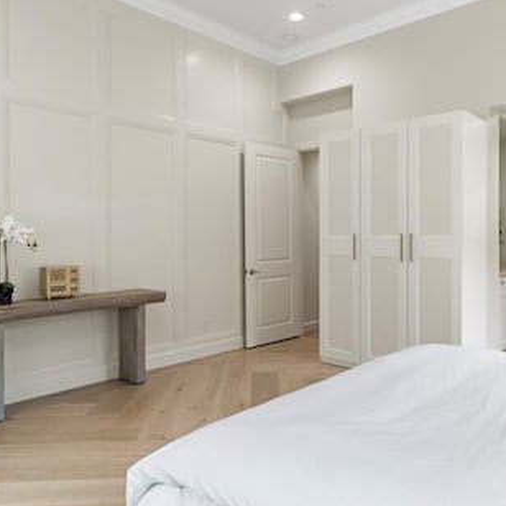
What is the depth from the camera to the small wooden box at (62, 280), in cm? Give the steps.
Edges: (39, 282), (80, 282)
Actual span parallel to the image plane ≈ 29.3 cm
Apparent span = 80 − 39 = 41 px
Focal length ≈ 510 px
Depth = focal length × actual span / apparent span = 510 × 29.3 / 41 = 364.5 cm
